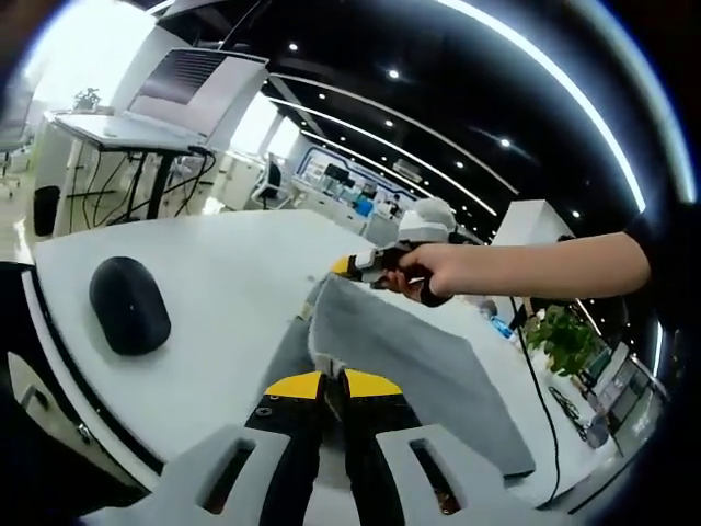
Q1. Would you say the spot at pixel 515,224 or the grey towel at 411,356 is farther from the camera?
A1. Of the spot at pixel 515,224 and the grey towel at 411,356, the camera is farther from the spot at pixel 515,224.

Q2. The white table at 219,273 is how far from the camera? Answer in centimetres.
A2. Seen from the camera, the white table at 219,273 lies at a depth of 25.9 centimetres.

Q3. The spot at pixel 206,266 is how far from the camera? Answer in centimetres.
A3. The z-distance from the camera to the spot at pixel 206,266 is 25.4 centimetres.

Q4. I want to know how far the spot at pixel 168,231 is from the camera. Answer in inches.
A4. The spot at pixel 168,231 lies at roughly 10.5 inches from the camera.

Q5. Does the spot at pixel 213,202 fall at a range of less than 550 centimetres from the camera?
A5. yes

